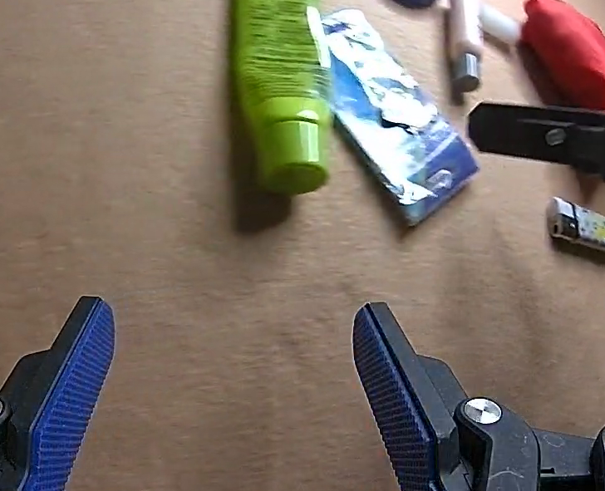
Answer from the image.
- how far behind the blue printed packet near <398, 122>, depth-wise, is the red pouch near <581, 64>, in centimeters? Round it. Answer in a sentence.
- The difference in camera distance, the red pouch near <581, 64> minus the blue printed packet near <398, 122>, is 4 cm.
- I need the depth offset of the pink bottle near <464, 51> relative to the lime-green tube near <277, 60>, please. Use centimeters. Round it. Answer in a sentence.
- From the camera, the pink bottle near <464, 51> is more distant than the lime-green tube near <277, 60> by 5 cm.
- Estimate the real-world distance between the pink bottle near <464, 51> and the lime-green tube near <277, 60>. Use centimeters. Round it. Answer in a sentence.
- Measured point to point, the pink bottle near <464, 51> and the lime-green tube near <277, 60> are 12 cm apart.
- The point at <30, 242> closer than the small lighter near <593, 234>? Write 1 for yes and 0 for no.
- 1
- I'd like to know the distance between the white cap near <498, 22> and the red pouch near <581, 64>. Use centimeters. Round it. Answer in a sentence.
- The white cap near <498, 22> and the red pouch near <581, 64> sit about 6 cm from each other.
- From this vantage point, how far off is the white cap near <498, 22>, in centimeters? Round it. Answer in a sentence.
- In this image, the depth of the white cap near <498, 22> is roughly 30 cm.
